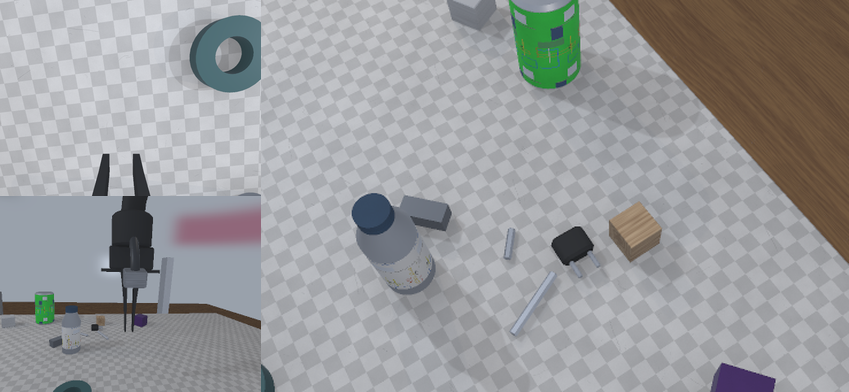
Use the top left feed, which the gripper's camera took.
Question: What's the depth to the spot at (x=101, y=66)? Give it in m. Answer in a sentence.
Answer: I'd estimate 0.201 m.

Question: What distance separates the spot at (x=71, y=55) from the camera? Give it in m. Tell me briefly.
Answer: 0.198 m, roughly.

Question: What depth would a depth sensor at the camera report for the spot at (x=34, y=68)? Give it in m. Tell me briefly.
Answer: Maybe 0.201 m.

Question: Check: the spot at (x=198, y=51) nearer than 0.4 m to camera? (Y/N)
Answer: Y

